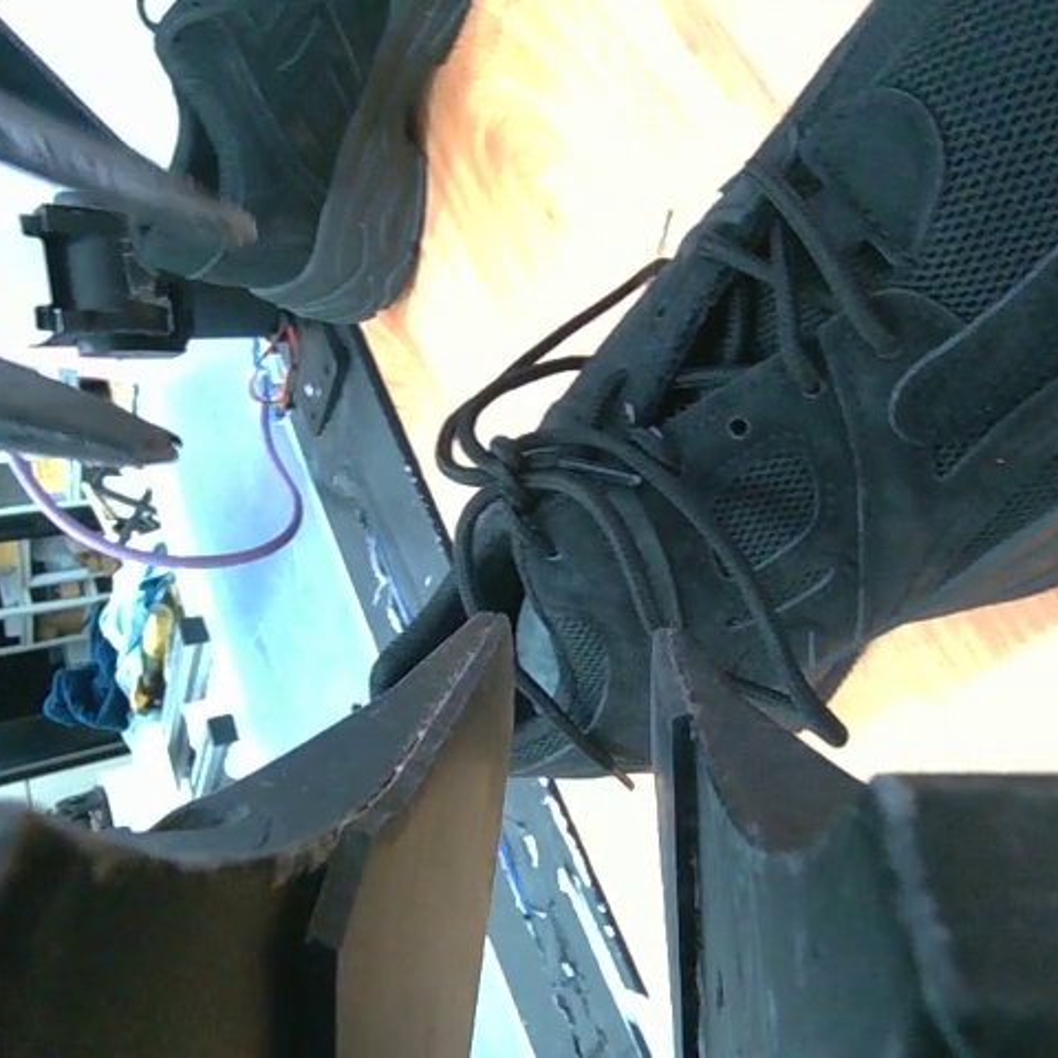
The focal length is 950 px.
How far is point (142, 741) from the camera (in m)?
1.165
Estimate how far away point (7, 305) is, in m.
0.476
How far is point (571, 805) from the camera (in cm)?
40.9
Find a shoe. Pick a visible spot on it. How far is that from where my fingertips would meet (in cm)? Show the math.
Where the fingertips would meet: pixel (578, 638), depth ≈ 14.9 cm
Shoe: pixel (298, 76), depth ≈ 37.5 cm
Forward = object depth − fingertip depth = 37.5 − 14.9 = 22.6 cm
Right of the fingertips ≈ -12.1 cm
Down from the fingertips ≈ -19.6 cm
Total distance = √(forward² + right² + down²) = √(22.6² + (-12.1)² + (-19.6)²) = 32.3 cm
